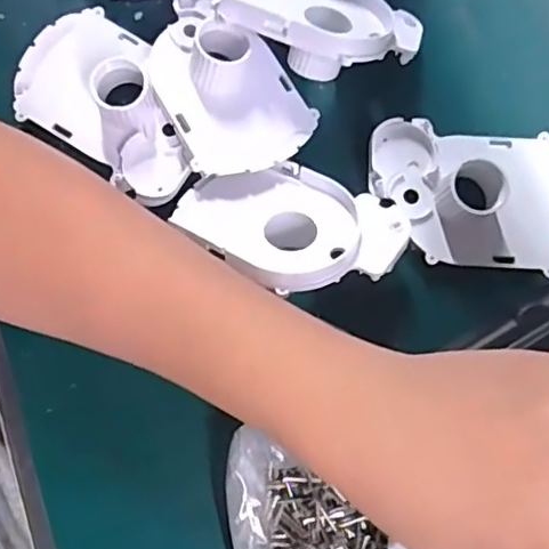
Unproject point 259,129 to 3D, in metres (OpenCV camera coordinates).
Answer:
(-0.007, -0.070, 0.304)

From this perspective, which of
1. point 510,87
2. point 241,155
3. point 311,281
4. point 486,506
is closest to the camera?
point 486,506

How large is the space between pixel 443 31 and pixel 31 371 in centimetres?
27.1

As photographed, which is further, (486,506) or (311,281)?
(311,281)

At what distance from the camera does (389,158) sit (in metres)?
0.313

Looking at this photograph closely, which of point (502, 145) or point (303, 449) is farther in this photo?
point (502, 145)

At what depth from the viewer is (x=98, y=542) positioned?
0.294 m

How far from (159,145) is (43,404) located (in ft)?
0.447

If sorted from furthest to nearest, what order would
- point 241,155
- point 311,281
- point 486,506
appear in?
point 241,155 → point 311,281 → point 486,506

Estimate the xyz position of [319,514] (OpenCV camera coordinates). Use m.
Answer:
(0.020, 0.108, 0.295)

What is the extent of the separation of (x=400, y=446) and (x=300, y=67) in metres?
0.186

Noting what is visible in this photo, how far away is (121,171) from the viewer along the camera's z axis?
30.4cm

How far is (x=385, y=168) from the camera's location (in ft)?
1.023

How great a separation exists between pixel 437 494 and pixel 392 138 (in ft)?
0.561

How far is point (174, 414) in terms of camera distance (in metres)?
0.305

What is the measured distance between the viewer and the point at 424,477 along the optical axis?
0.704ft

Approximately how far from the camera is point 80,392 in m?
0.303

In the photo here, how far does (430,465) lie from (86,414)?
0.546ft

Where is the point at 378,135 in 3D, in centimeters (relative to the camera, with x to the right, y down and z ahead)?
(5.1, -6.8, 31.2)

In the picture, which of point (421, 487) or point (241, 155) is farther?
point (241, 155)

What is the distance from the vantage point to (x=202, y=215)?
0.977ft

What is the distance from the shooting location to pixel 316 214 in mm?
296

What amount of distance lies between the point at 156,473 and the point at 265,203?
0.136 metres
